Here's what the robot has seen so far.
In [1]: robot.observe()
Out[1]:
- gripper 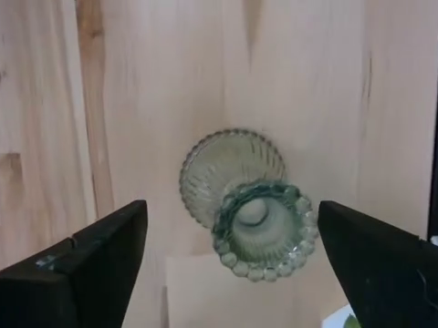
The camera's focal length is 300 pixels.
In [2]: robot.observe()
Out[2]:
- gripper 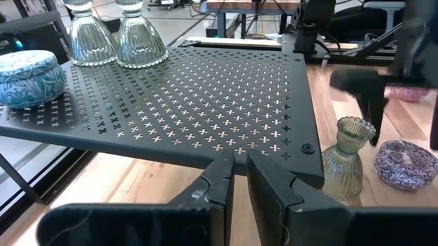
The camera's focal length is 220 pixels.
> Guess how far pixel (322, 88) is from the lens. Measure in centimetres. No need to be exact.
50 cm
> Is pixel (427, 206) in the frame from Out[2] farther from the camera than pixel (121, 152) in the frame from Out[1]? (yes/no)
yes
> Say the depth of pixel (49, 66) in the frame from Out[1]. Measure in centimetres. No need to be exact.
17 cm
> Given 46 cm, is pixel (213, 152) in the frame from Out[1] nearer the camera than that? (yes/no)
yes
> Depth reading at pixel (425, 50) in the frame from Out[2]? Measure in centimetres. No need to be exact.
24 cm
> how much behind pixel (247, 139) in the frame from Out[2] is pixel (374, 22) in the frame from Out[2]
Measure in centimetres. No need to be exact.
148 cm
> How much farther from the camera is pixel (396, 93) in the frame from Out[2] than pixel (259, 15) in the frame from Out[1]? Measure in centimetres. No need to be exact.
28 cm
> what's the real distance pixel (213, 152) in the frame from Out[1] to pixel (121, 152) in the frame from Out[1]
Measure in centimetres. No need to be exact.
6 cm
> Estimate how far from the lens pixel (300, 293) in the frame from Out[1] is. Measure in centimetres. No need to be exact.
21 cm
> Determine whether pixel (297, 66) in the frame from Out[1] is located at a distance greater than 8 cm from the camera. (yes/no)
yes
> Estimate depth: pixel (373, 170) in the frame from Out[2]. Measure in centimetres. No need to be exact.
31 cm
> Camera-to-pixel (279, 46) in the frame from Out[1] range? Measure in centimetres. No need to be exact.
18 cm
